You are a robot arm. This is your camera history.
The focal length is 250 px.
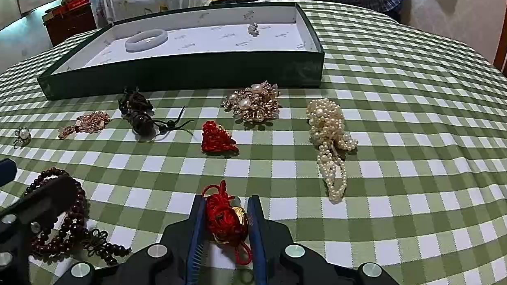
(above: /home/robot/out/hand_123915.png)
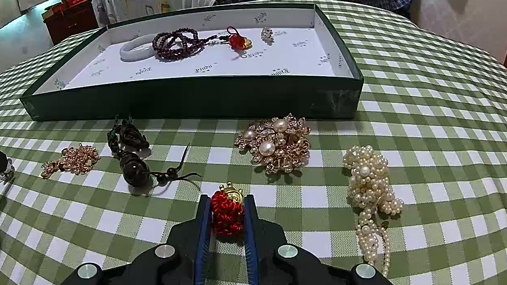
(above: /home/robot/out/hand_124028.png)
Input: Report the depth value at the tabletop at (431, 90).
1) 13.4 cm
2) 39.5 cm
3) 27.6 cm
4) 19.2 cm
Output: 4) 19.2 cm
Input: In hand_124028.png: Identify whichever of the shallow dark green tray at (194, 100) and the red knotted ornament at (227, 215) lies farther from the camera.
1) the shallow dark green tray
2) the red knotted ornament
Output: 1) the shallow dark green tray
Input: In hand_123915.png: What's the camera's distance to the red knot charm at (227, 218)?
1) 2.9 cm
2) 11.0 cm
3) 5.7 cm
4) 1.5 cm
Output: 2) 11.0 cm
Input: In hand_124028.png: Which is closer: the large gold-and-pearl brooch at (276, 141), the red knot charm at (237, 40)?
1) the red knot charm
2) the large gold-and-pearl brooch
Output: 2) the large gold-and-pearl brooch
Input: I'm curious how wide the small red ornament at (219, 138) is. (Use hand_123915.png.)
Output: 2.1 cm.
